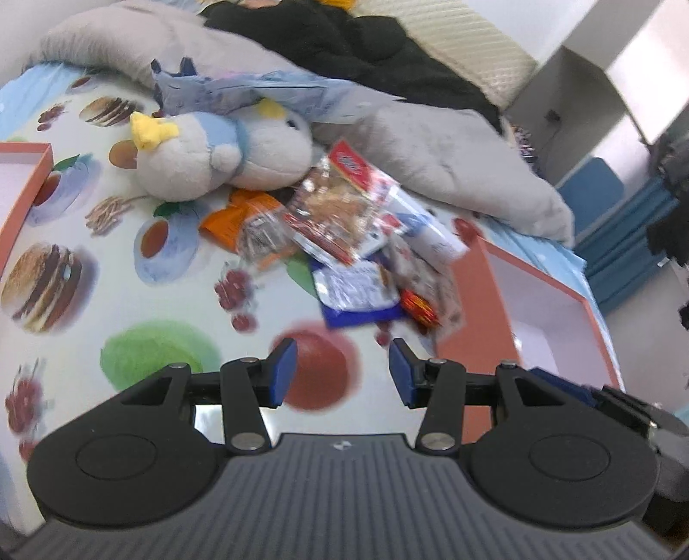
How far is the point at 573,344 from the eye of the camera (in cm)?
48.6

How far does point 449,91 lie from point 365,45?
0.27 meters

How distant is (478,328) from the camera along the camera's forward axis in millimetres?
332

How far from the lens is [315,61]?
537 mm

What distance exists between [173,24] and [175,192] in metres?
0.45

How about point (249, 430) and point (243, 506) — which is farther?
point (249, 430)

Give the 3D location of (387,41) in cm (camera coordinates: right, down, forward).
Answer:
(10.6, -57.5, 65.7)

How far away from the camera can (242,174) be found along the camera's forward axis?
34.2cm

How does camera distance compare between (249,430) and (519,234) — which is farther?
(519,234)

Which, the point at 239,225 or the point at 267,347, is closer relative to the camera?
the point at 267,347

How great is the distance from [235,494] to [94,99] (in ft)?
1.90

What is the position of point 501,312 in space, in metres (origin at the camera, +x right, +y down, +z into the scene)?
(0.162, 0.043, 0.306)

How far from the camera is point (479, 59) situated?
1469 millimetres

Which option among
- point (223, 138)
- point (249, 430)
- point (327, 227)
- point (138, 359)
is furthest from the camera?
point (327, 227)

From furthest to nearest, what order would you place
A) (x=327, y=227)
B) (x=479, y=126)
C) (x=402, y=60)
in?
(x=479, y=126) > (x=402, y=60) > (x=327, y=227)

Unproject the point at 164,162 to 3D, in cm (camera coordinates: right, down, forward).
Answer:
(-17.4, -10.4, 26.4)

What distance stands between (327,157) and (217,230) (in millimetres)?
176

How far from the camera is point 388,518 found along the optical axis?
4.0 cm

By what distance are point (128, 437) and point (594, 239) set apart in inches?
111.11

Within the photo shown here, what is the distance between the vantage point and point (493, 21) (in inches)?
51.83

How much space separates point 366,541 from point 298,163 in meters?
0.37

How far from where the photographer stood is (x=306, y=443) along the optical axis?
0.06m

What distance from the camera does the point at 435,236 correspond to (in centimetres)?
45.1
